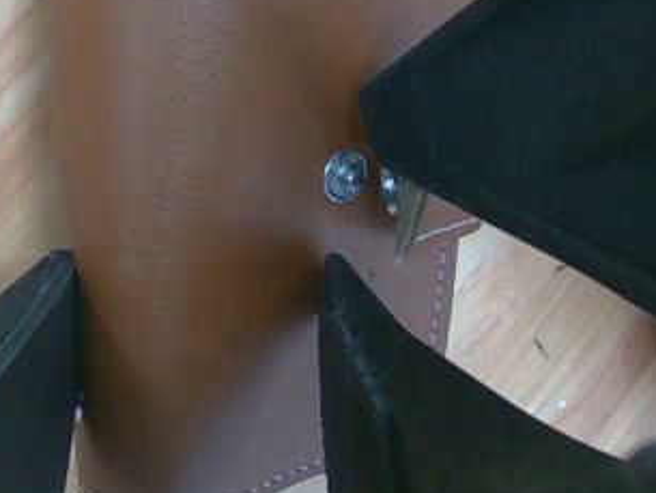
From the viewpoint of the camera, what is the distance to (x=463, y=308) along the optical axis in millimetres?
199

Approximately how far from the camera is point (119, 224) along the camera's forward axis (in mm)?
131

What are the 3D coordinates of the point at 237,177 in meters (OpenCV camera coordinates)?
(-0.013, -0.010, 0.134)

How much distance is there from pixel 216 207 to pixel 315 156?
18 millimetres

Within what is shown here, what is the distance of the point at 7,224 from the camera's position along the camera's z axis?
0.145m

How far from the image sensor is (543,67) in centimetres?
11.2

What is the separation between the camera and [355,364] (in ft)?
0.331

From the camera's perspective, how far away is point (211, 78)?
5.00 inches

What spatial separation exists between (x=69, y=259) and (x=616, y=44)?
8.1cm

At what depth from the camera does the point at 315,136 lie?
13.9 centimetres

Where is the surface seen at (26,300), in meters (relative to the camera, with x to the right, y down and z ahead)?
(-0.039, 0.007, 0.117)

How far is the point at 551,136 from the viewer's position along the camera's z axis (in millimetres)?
112

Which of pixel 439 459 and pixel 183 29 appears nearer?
pixel 439 459

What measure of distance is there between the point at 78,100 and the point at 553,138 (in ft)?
0.212

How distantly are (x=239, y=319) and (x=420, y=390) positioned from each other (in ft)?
0.175

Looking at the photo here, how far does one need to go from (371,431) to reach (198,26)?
2.58 inches

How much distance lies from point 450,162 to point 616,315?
0.115m

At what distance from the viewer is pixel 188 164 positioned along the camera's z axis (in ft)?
0.424

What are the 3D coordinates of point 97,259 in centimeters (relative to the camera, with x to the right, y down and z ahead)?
(-3.4, 0.2, 13.3)
